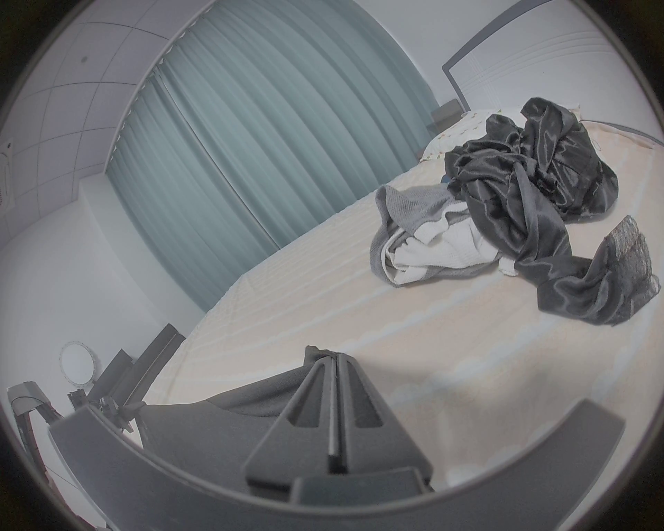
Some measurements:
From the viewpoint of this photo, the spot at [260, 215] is 1.43 m away.
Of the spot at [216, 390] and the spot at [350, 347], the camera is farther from the spot at [216, 390].
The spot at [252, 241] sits 1.52 m from the camera.
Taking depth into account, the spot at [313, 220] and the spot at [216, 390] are 1.33 m apart.
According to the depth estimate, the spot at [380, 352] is 0.18 m from the camera.
